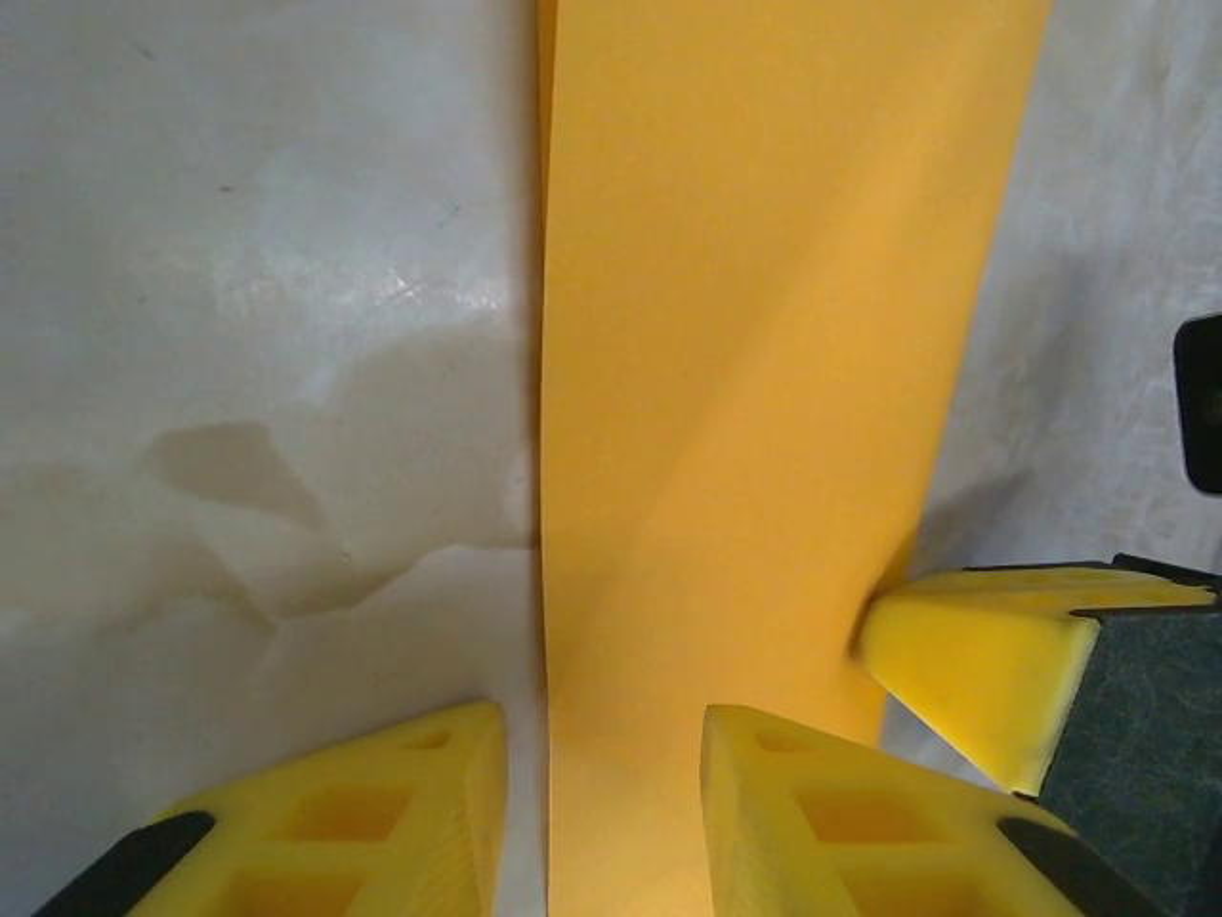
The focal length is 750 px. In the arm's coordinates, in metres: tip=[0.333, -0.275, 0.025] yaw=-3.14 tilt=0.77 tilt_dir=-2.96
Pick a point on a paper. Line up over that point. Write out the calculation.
Paper: at (778, 172)
Where the gripper would land: (558, 706)
Error right in the image ≈ 0.036 m
Error up in the image ≈ 0.068 m
Image right, in the arm's axes = (cos(yaw), sin(yaw)) = (cos(-3.14), sin(-3.14)) = (-1.000, -0.002)
Image up, in the arm's axes = (-sin(yaw), cos(yaw)) = (0.002, -1.000)
Move = error right × image right + error up × image up = 0.036 × (-1.000, -0.002) + 0.068 × (0.002, -1.000) = (-0.036, -0.068) m
Target = tip + move = (0.333, -0.275) + (-0.036, -0.068) = (0.297, -0.343) m
Length of the move = √((-0.036)² + (-0.068)²) = 0.077 m
Already lined up (within 0.02 m)? 0.077 ≥ 0.02, so no
